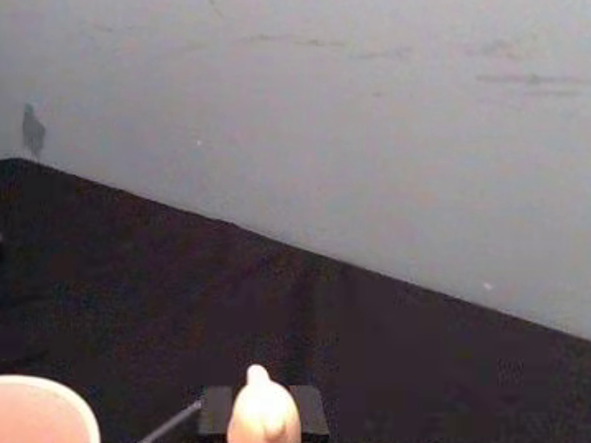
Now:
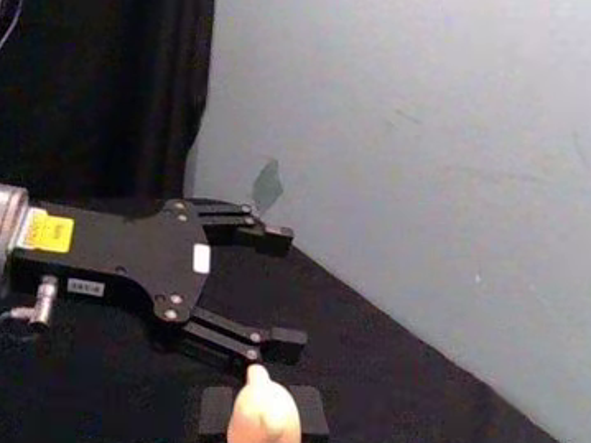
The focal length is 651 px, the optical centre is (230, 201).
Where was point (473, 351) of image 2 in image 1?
[217, 202]
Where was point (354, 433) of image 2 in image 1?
[118, 301]
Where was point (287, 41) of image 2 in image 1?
out of view
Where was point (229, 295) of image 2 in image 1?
[10, 236]
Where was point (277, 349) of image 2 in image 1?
out of view
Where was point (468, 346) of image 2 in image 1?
[213, 200]
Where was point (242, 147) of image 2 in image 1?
[0, 103]
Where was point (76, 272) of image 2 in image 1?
out of view
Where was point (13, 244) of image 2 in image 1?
out of view
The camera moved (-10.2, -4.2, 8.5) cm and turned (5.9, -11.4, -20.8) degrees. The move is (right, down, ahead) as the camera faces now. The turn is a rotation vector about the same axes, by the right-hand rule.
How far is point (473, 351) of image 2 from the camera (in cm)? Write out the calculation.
In image 1: (217, 202)
Lens distortion: small
Corrected for the turn = (217, 202) rotated by (-5.9, 11.4, 20.8) degrees = (334, 287)
Shift in x = 334 - 473 = -139 px
Pixels from centre = 334 - 230 = 104 px
Depth = (focal length * move right - pixels from centre * move ahead) / shift = (651 * (-10.2) - 104 * 8.5) / (-139) = (-6640.2 - 884) / (-139) = -7524.2 / (-139) = 54.1 cm
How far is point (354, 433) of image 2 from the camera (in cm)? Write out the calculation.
In image 1: (118, 301)
Lens distortion: small
Corrected for the turn = (118, 301) rotated by (-5.9, 11.4, 20.8) degrees = (205, 344)
Shift in x = 205 - 354 = -149 px
Pixels from centre = 205 - 230 = -25 px
Depth = (focal length * move right - pixels from centre * move ahead) / shift = (651 * (-10.2) - (-25) * 8.5) / (-149) = (-6640.2 - (-212.5)) / (-149) = -6427.7 / (-149) = 43.1 cm
